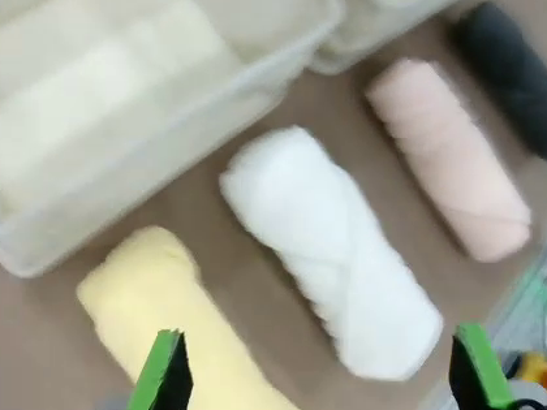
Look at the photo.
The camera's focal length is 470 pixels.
which is nearer, the point at x=54, y=233 or the point at x=504, y=201 -> The point at x=54, y=233
For this image, determine the depth of the point at x=38, y=240. Give it in cm. -> 26.1 cm
What's the range from the camera to the point at x=236, y=396 (cm)? -> 28.8 cm
Tell me the distance from the viewpoint to the point at x=60, y=51. Give it in cm. -> 35.9 cm
Can you tell how far the point at x=513, y=150 is from the camera (cm)? -> 52.9 cm
Estimate how far from the lens the point at x=452, y=231 is. Give it in cm. -> 46.4 cm
